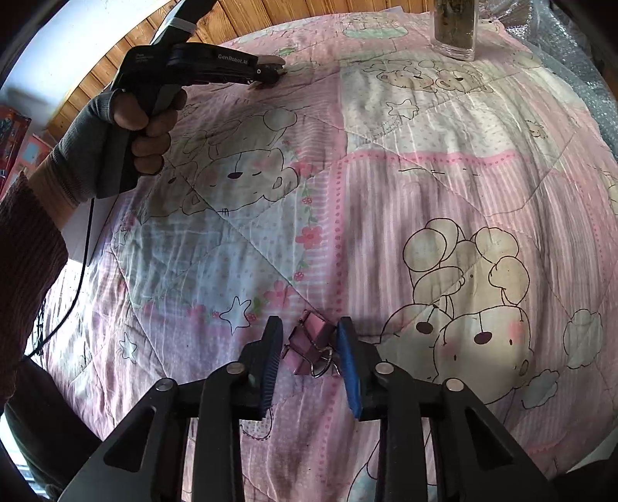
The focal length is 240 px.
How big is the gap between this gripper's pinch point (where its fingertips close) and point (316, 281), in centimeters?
2.7

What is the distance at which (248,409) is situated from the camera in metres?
0.065

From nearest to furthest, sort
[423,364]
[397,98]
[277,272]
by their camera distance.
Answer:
[423,364]
[277,272]
[397,98]

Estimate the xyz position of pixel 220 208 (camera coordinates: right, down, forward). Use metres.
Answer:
(-0.070, -0.042, 0.176)

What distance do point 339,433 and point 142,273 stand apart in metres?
0.204

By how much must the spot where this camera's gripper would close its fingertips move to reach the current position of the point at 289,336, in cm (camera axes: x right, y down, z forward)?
(-1.2, 0.6, 0.0)

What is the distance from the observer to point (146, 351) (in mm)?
155

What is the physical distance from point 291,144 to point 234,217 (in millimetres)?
76

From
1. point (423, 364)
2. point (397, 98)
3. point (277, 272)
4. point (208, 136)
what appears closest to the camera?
point (423, 364)

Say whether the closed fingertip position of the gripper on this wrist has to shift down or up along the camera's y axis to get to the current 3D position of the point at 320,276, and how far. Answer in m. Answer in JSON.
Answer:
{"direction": "up", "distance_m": 0.028}

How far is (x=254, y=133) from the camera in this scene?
19.7 centimetres

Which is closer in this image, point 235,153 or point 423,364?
point 423,364

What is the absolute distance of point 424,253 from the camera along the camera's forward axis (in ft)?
0.416

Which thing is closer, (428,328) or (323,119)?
(428,328)

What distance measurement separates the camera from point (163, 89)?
0.439ft

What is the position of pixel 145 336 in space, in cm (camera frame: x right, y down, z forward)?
(-13.9, 6.3, 15.9)

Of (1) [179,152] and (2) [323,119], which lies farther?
(1) [179,152]

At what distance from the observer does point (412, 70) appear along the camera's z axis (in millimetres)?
181

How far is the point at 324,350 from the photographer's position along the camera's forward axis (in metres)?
0.122

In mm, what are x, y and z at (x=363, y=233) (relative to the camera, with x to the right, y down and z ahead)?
(33, -17, 140)

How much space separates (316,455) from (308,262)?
0.119 meters

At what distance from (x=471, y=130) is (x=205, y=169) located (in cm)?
24.1

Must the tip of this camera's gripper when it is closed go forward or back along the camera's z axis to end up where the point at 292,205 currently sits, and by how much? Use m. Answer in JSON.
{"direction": "forward", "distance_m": 0.029}

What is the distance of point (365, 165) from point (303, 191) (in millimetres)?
48

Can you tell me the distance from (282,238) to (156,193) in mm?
170

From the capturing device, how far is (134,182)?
164mm

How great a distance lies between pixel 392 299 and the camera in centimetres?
12.4
